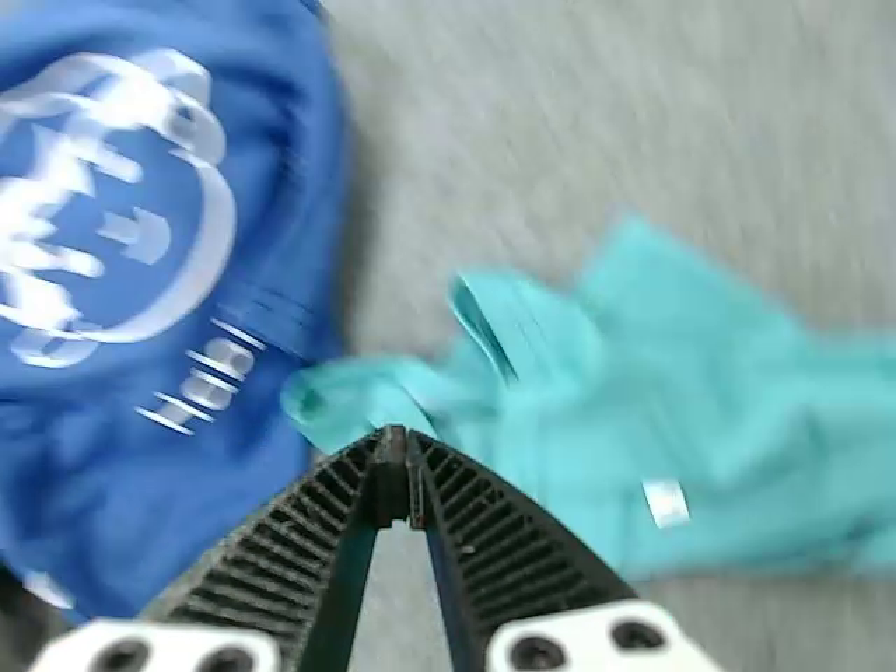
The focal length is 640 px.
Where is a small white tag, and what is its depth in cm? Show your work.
Pixel: (667, 501)
Opposite edges: (659, 480), (674, 525)
Size in pixels = sqrt((674 - 659)^2 + (525 - 480)^2) = 47 px
Real size: about 2.0 cm
Distance = focal length * real size / size in pixels = 640 * 2.0 / 47 = 27.2 cm
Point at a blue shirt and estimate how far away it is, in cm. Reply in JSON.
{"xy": [84, 462], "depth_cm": 26.0}
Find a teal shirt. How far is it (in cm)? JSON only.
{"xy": [728, 378], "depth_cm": 27.9}
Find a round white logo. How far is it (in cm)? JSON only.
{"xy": [105, 210], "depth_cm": 24.4}
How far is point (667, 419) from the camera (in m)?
0.276
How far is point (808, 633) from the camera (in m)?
0.273
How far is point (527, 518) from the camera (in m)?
0.100
